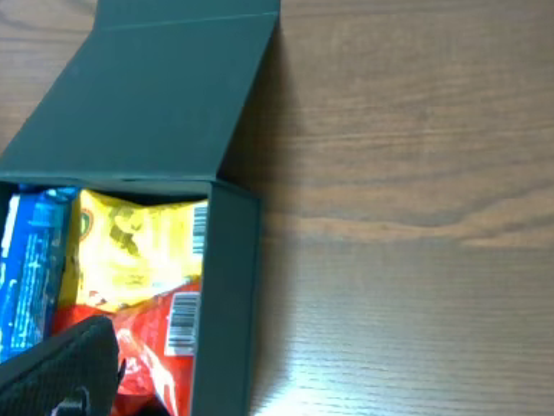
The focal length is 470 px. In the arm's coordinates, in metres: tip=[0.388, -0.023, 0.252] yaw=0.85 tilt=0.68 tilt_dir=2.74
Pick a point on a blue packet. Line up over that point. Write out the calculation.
Blue packet: pixel (33, 243)
Going straight down, the gripper lands at: (426, 300)
Gap right in the picture ≈ -0.285 m
Gap up in the picture ≈ 0.037 m
Picture right, in the arm's axes = (cos(yaw), sin(yaw)) = (cos(0.85), sin(0.85)) = (0.660, 0.751)
Picture up, in the arm's axes = (-sin(yaw), cos(yaw)) = (-0.751, 0.660)
Move = gap right · picture right + gap up · picture up = -0.285 · (0.660, 0.751) + 0.037 · (-0.751, 0.660) = (-0.216, -0.190) m
Goal = tip + move = (0.388, -0.023) + (-0.216, -0.190) = (0.172, -0.213) m
Length of the move = √((-0.216)² + (-0.190)²) = 0.288 m
Lined up before moving (within 0.02 m)? 0.288 ≥ 0.02, so no
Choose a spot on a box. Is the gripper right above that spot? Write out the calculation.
Box: pixel (127, 131)
Going straight down, the gripper lands at: (426, 300)
Gap right in the picture ≈ -0.218 m
Gap up in the picture ≈ 0.123 m
Picture right, in the arm's axes = (cos(yaw), sin(yaw)) = (cos(0.85), sin(0.85)) = (0.660, 0.751)
Picture up, in the arm's axes = (-sin(yaw), cos(yaw)) = (-0.751, 0.660)
Move = gap right · picture right + gap up · picture up = -0.218 · (0.660, 0.751) + 0.123 · (-0.751, 0.660) = (-0.236, -0.083) m
Goal = tip + move = (0.388, -0.023) + (-0.236, -0.083) = (0.152, -0.106) m
Length of the move = √((-0.236)² + (-0.083)²) = 0.250 m
Lined up (within 0.02 m)? 0.250 ≥ 0.02, so no
